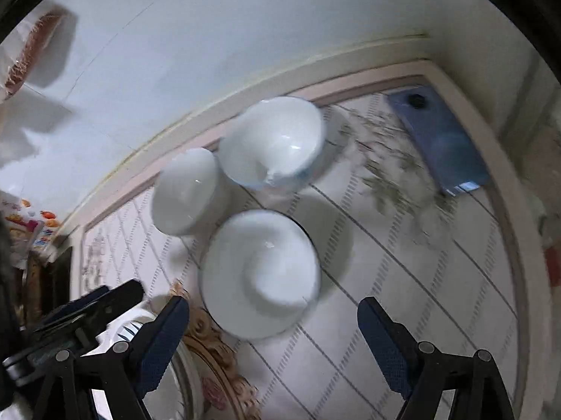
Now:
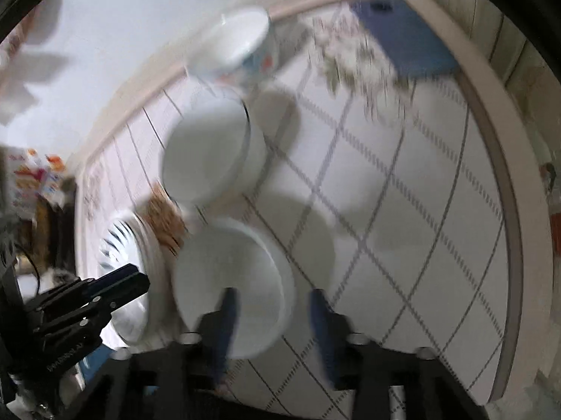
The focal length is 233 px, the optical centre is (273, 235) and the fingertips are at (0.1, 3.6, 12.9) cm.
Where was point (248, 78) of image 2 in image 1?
[296, 189]
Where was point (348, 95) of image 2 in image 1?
[395, 211]
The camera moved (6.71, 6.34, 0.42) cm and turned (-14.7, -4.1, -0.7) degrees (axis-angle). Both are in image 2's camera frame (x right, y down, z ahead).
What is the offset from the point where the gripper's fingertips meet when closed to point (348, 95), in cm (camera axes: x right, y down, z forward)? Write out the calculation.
In image 1: (395, 211)
Lens distortion: large, but it has little effect on this depth
Without the rotation = (395, 211) rotated by (14.7, 4.1, 0.7) degrees = (427, 147)
Parallax in x = 427 - 348 = 79 px
Pixels from centre = 427 - 273 = 154 px
Depth = (focal length * move right - pixels from centre * move ahead) / parallax = (233 * 6.71 - 154 * 0.42) / 79 = (1563.43 - 64.68) / 79 = 1498.75 / 79 = 19.0 cm
Right of the camera: about 7.4 cm
Down from the camera: about -13.8 cm
Offset = (right, down, depth) - fingertips = (7.4, -13.8, 19.0) - (0.1, 3.6, 12.9) = (7.3, -17.4, 6.1) cm
Between the fingers? no
